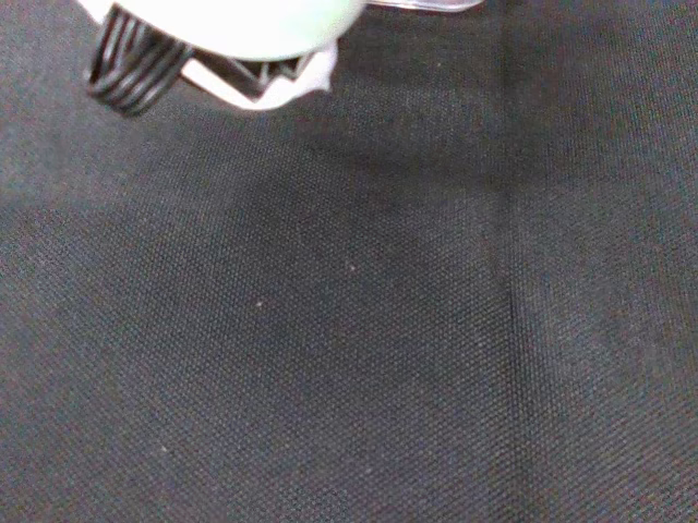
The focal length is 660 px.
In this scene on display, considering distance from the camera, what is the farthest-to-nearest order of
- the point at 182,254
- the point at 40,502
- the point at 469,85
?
the point at 469,85
the point at 182,254
the point at 40,502

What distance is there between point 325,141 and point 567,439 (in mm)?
72

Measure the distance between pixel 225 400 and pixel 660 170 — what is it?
92 millimetres

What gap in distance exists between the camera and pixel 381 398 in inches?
4.23

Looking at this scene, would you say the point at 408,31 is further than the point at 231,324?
Yes

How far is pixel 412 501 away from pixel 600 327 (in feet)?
0.14

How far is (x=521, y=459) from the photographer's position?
10.2 centimetres

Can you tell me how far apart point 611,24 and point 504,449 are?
102 millimetres

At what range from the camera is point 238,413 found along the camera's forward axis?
10.7 centimetres

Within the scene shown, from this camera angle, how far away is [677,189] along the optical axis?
12.8 cm

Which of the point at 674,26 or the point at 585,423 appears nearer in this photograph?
the point at 585,423

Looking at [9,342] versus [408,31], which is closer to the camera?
[9,342]

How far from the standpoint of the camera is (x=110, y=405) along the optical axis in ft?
0.35

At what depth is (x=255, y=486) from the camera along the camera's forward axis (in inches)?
3.97

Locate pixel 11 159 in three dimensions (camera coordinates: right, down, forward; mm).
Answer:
(-68, -21, 134)

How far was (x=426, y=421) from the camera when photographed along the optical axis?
0.10m

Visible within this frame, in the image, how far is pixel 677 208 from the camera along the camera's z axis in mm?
125

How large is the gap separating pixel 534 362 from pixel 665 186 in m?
0.05

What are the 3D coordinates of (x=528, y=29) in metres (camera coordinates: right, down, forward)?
(0.039, -0.052, 0.151)

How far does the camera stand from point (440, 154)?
13.3cm

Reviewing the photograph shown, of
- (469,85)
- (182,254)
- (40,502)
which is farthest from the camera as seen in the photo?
(469,85)

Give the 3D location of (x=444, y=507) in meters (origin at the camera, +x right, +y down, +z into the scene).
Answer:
(0.014, 0.036, 0.099)

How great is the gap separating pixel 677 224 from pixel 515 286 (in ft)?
0.11
